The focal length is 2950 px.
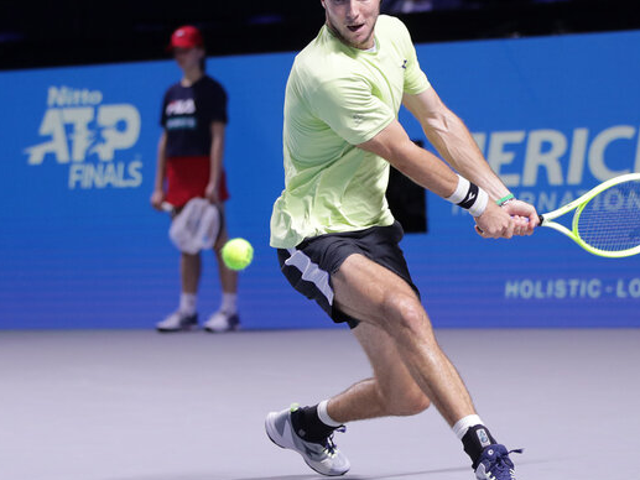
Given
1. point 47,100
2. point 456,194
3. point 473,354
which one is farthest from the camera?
point 47,100

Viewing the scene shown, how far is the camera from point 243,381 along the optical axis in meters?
14.6

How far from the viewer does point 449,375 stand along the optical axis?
8.42 m

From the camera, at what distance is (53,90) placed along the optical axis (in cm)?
2119

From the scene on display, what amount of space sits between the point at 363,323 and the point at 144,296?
12.0 m

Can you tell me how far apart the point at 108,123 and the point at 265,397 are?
7776 millimetres

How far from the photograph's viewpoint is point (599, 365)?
15185mm

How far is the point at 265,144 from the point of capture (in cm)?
2011

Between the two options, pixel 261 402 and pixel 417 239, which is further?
pixel 417 239

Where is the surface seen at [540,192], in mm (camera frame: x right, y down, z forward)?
(1399, -303, 18740)

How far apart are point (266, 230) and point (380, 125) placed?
11.5 meters

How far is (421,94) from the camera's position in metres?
9.48

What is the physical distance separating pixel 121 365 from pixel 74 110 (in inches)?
194

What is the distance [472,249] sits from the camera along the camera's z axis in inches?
751

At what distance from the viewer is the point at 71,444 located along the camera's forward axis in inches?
437

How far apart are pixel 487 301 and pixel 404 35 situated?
32.4 ft

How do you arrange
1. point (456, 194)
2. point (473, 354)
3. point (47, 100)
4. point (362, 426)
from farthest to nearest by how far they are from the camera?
point (47, 100), point (473, 354), point (362, 426), point (456, 194)

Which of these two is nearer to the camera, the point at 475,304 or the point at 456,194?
the point at 456,194

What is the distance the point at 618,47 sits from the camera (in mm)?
18549

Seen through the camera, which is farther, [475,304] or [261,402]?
[475,304]

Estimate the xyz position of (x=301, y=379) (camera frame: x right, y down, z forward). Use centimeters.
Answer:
(-9, 69, 1468)

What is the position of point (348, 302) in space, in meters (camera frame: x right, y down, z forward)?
(0.08, 0.19, 8.75)

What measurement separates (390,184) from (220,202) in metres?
1.22
